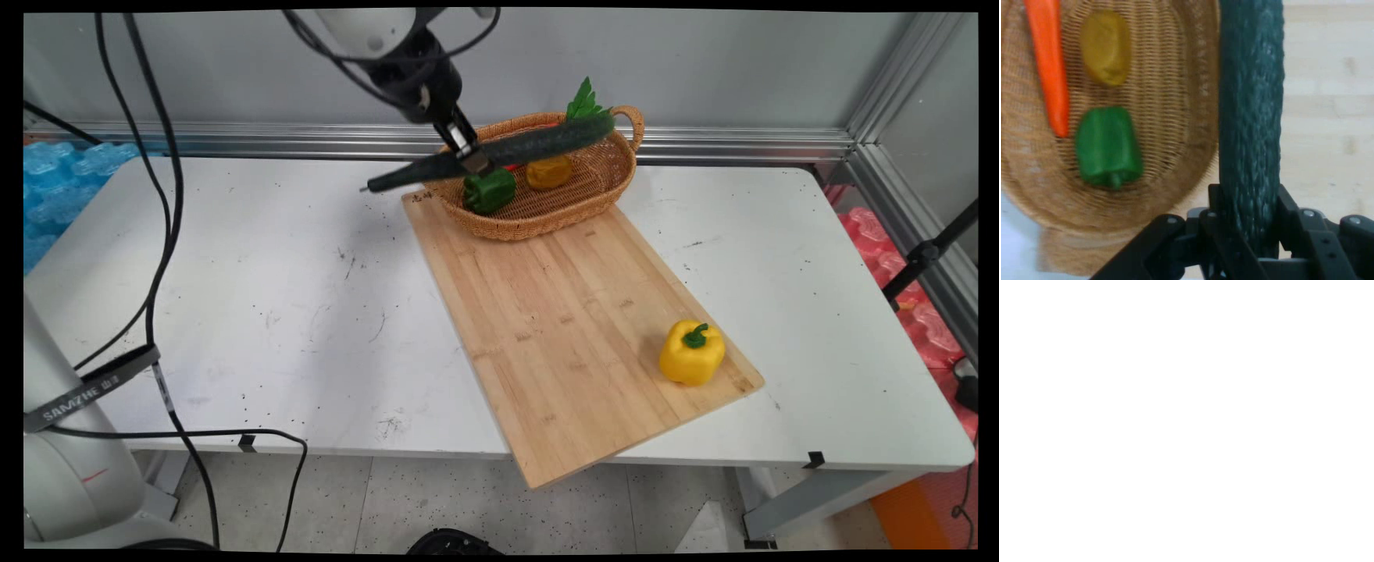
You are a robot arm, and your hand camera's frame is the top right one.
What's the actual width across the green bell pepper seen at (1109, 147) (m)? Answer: 0.07 meters
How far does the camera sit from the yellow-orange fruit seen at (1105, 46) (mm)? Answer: 395 millimeters
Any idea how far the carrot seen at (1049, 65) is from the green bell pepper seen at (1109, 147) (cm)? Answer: 13 centimeters
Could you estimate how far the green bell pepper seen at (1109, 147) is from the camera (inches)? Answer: 14 inches
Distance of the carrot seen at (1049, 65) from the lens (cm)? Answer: 41 centimeters
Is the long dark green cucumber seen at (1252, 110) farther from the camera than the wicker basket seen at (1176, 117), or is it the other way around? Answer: the wicker basket
